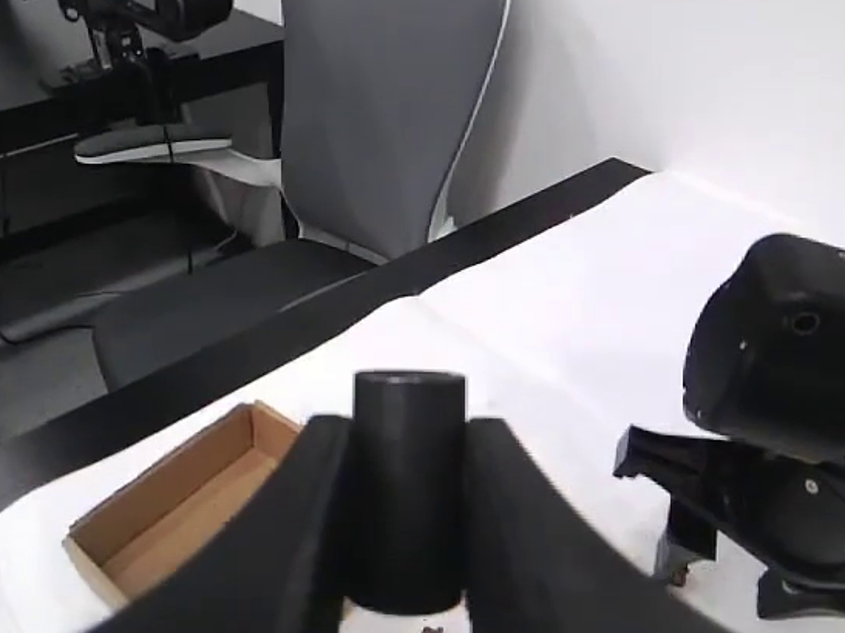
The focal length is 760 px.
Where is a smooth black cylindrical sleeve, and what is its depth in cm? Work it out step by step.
Position in the image: (405, 533)
Opposite edges: (402, 615), (405, 371)
Span in the image = sqrt((405 - 402)^2 + (615 - 371)^2) = 244 px
Actual span ≈ 3.3 cm
Distance from the camera = focal length * actual span / span in the image = 760 * 3.3 / 244 = 10.3 cm
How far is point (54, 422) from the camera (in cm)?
61.3
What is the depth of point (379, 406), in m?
0.11
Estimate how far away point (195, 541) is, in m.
0.51
